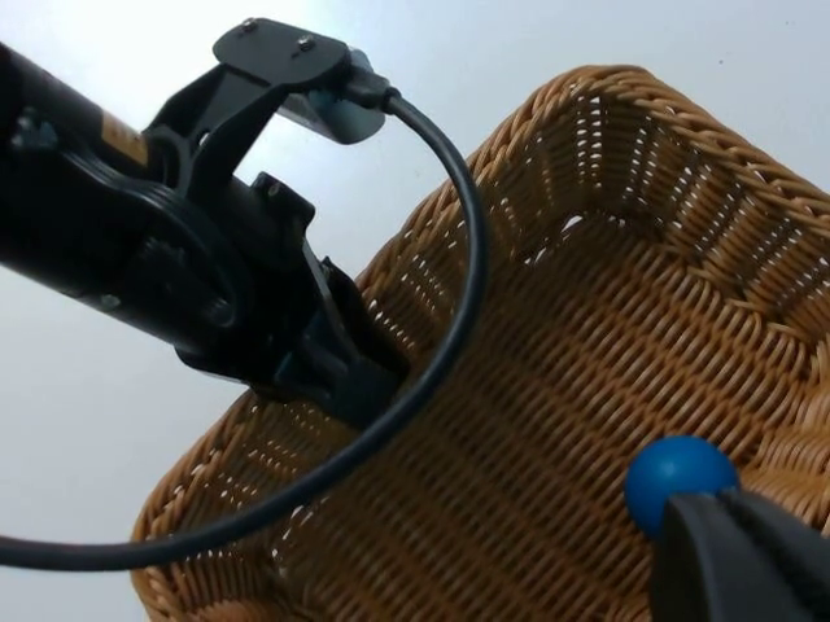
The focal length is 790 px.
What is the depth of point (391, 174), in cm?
42.3
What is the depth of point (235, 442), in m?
0.329
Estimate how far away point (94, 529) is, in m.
0.394
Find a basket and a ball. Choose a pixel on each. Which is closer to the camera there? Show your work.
Basket: pixel (658, 307), depth ≈ 36.3 cm
Ball: pixel (676, 465), depth ≈ 31.4 cm
Comparison: 31.4 < 36.3
Answer: ball
